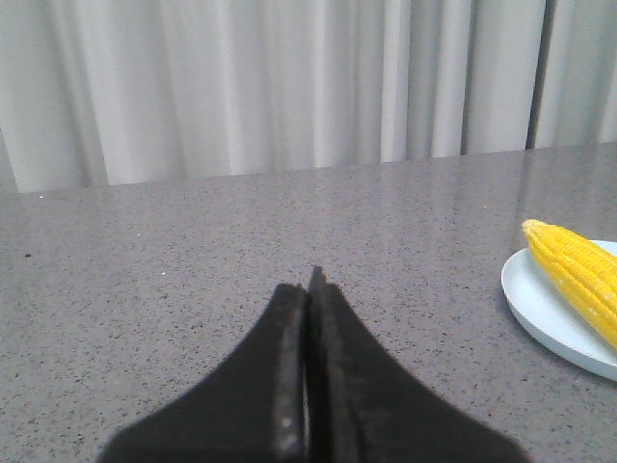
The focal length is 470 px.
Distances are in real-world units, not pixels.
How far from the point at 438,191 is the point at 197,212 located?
1.048 ft

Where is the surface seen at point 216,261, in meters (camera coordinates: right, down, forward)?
(-0.095, 0.053, 0.485)

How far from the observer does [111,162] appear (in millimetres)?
702

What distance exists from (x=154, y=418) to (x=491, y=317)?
0.367m

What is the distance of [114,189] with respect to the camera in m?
0.690

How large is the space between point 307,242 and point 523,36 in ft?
1.591

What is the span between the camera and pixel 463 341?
0.359 m

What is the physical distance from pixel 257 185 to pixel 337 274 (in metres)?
0.271

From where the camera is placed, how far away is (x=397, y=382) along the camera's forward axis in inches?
2.97

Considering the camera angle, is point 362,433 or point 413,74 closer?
point 362,433

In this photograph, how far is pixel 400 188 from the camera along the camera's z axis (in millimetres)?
650

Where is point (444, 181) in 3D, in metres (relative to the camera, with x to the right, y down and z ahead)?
(0.191, -0.040, 0.666)

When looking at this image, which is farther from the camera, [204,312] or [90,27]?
[90,27]

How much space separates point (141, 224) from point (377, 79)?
0.402 meters

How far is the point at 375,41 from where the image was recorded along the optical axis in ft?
2.285

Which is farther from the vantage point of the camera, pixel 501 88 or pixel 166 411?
pixel 501 88

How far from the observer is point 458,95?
73.6 cm

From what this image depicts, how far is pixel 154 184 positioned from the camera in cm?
70.5

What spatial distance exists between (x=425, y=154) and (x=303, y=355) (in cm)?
72.1

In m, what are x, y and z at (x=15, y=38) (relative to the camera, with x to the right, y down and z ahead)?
(-0.386, -0.226, 0.627)

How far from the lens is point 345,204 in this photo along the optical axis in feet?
1.998

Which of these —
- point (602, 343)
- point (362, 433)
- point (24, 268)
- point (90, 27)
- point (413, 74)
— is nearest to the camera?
point (362, 433)

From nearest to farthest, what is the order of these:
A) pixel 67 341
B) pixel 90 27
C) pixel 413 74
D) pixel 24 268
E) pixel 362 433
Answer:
1. pixel 362 433
2. pixel 67 341
3. pixel 24 268
4. pixel 90 27
5. pixel 413 74
